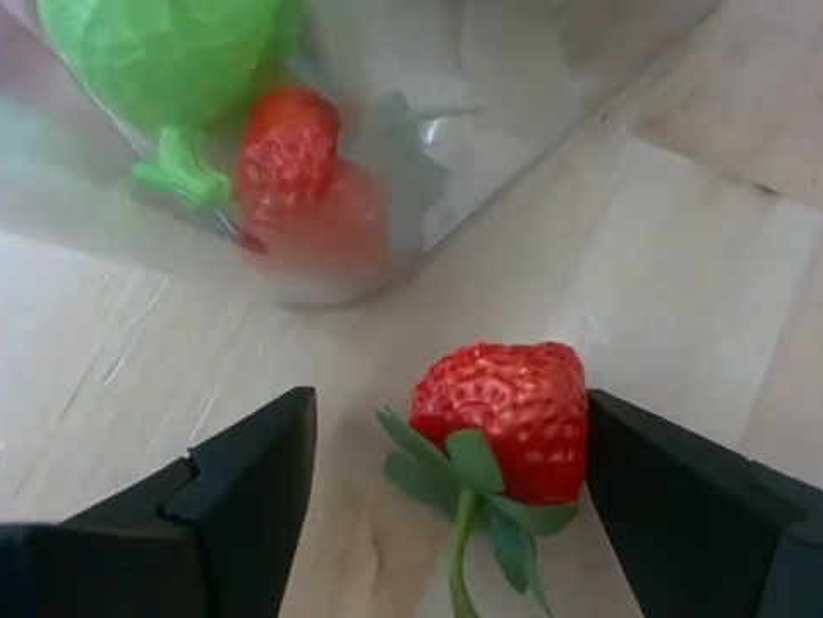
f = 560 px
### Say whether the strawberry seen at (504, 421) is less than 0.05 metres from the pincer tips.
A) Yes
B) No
A) Yes

